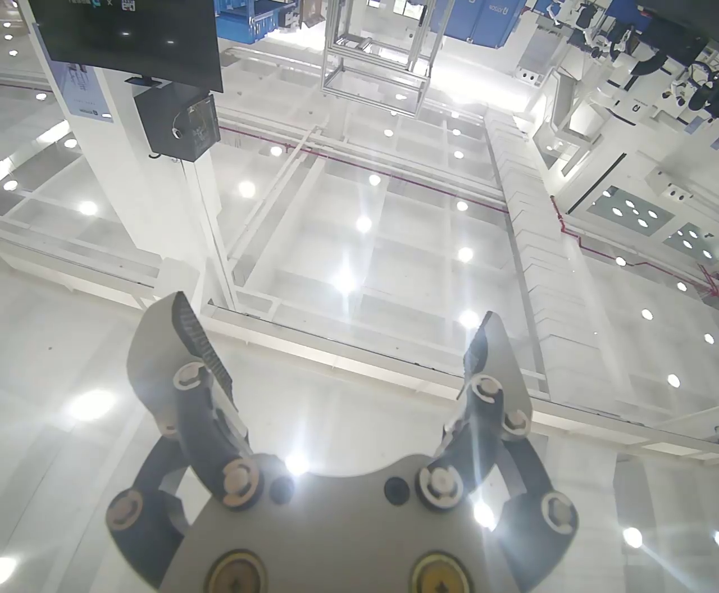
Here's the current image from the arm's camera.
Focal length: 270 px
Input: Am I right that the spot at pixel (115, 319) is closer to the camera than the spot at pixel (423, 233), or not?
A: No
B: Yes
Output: B
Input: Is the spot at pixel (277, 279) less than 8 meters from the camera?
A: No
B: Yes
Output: B
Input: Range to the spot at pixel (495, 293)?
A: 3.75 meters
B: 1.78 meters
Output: A
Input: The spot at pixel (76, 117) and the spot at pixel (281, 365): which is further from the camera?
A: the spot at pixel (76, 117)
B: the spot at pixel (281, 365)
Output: B
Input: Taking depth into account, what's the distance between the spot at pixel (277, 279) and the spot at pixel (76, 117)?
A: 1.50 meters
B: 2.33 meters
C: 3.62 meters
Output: B
